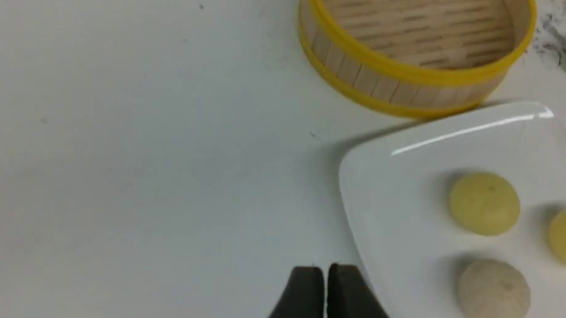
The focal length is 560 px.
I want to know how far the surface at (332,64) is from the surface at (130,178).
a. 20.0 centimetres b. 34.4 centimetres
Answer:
a.
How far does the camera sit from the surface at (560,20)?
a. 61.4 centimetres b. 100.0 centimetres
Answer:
a.
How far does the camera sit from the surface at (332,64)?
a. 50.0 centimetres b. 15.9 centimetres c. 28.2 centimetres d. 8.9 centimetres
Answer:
a.
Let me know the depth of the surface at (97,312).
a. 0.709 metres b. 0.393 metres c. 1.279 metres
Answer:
b.
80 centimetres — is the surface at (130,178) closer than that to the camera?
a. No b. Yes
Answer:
b.
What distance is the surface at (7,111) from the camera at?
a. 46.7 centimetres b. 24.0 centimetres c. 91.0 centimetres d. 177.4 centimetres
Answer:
a.
